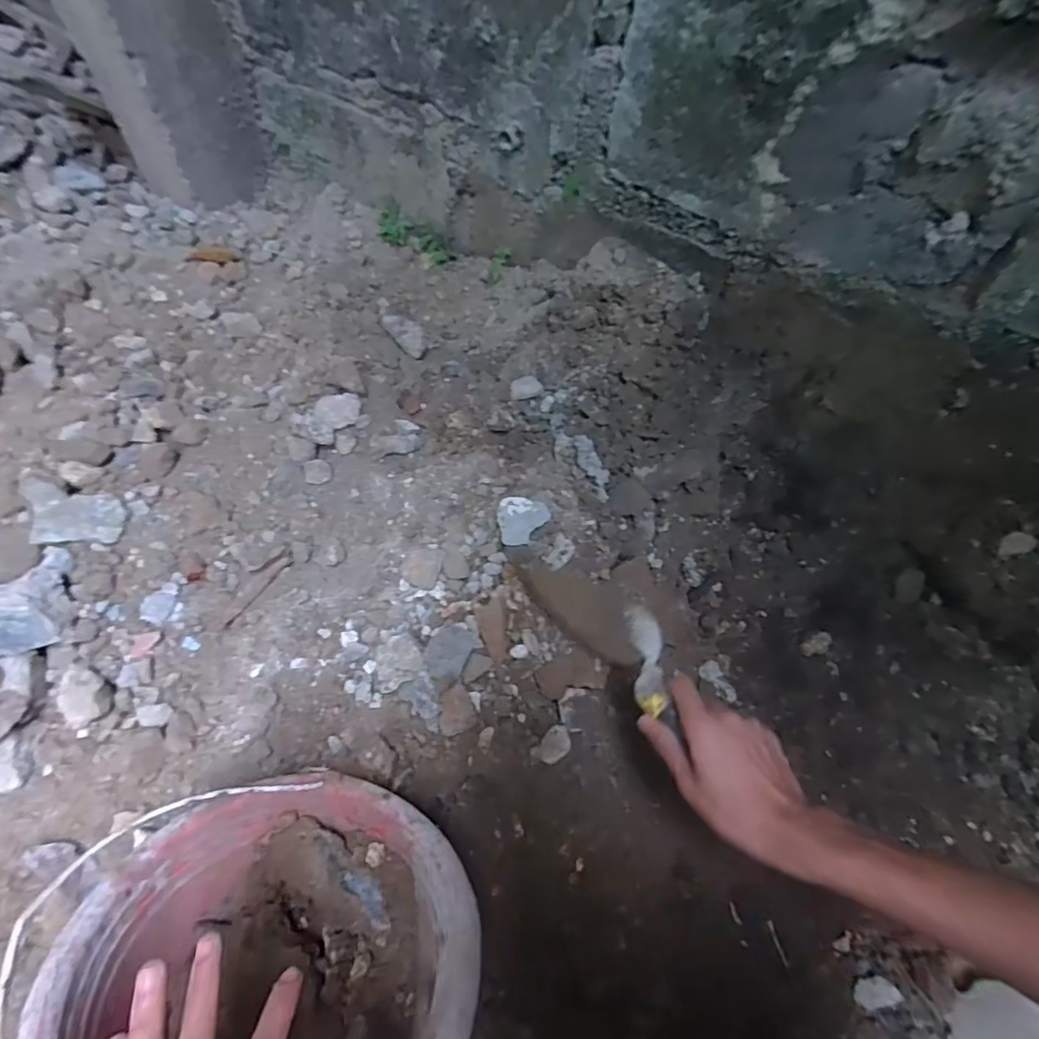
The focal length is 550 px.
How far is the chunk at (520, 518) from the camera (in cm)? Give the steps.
Endpoints: (496, 517), (551, 517)
True size ≈ 5.9 cm
Size in the image = 551 − 496 = 55 px
Depth = focal length × true size / size in the image = 550 × 5.9 / 55 = 59.0 cm
